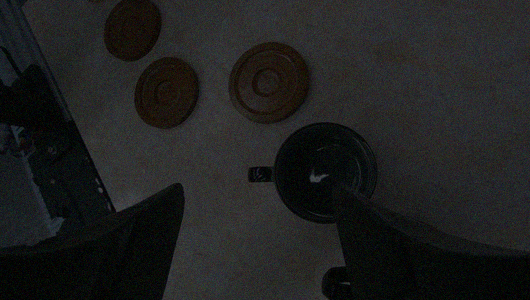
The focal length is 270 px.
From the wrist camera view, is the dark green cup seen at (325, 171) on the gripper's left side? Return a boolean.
False
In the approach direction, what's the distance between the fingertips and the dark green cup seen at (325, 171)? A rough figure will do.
Roughly 4 inches
